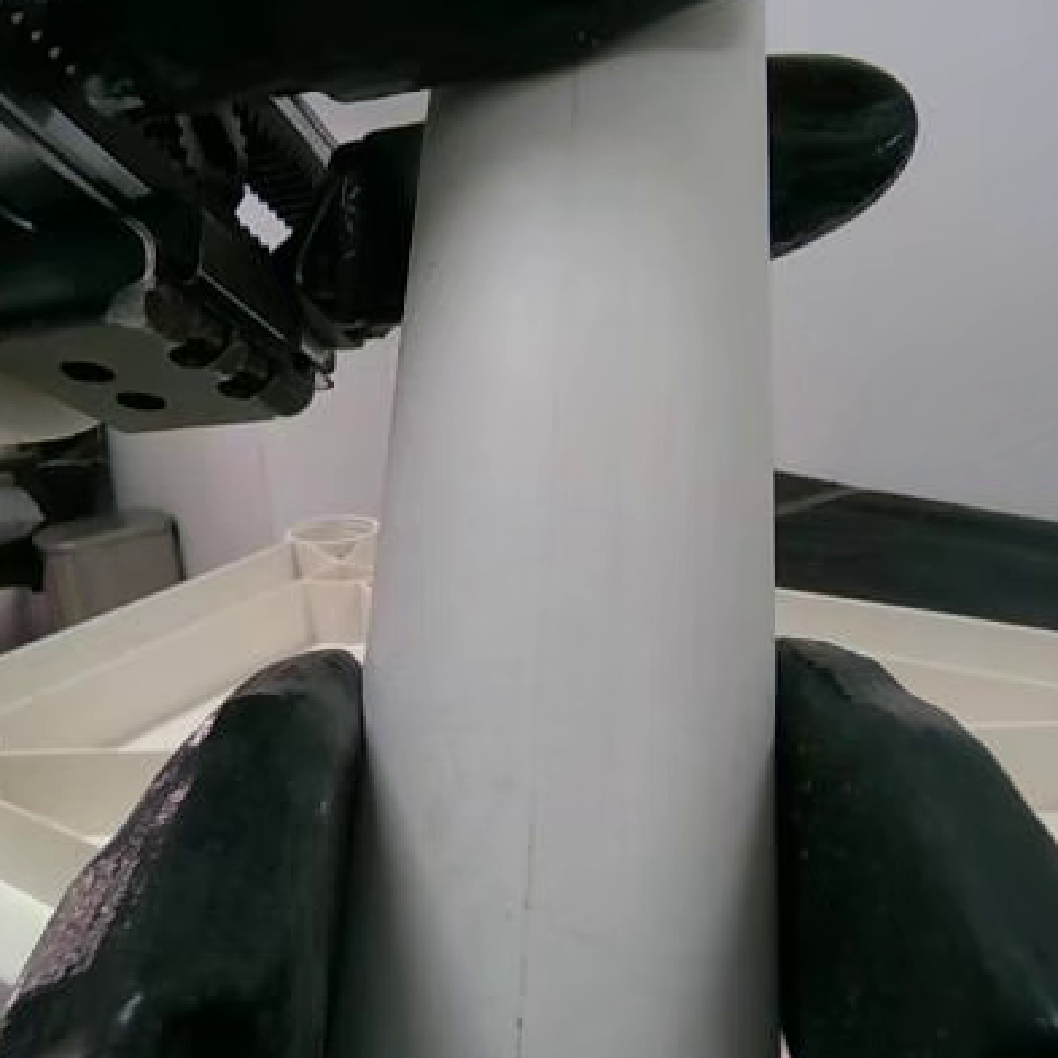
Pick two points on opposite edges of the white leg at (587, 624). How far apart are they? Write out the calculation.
Real span ≈ 3.3 cm
Opposite edges: (375, 624), (771, 624)
Span in the image = 771 − 375 = 396 px
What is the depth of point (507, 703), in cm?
8.0
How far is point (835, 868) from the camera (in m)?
0.07
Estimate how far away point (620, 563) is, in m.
0.08
